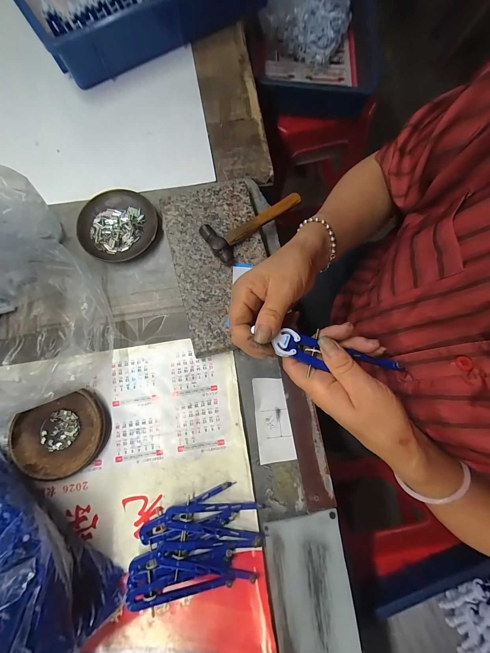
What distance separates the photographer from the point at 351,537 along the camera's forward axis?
52.6 centimetres

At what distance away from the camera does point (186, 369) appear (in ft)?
1.20

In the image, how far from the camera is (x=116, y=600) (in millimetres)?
303

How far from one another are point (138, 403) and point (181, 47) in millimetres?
641

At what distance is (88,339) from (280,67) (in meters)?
0.80

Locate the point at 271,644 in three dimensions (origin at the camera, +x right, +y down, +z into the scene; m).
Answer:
(0.031, 0.368, 0.301)

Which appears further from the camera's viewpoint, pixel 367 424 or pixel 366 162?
pixel 366 162

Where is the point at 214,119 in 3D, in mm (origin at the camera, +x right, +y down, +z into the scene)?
(-54, -362, 454)

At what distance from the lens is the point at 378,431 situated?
20.7cm

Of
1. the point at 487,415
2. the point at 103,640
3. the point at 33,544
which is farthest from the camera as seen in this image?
the point at 103,640

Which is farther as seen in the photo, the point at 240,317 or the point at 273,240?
the point at 273,240

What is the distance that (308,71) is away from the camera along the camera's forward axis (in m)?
0.66

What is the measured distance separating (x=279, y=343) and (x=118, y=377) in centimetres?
25.1

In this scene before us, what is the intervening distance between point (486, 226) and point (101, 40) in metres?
0.60

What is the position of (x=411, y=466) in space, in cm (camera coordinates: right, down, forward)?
(14.2, 12.0, 22.2)

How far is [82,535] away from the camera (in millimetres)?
323

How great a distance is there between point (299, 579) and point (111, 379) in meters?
0.34

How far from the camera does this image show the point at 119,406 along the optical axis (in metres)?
0.35

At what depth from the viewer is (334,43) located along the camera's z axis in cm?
64.3

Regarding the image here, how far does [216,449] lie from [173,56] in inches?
26.95

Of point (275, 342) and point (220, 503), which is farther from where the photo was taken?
point (220, 503)

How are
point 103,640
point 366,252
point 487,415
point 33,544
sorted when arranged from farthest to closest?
point 366,252
point 103,640
point 33,544
point 487,415

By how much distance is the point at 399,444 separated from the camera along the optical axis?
209 mm
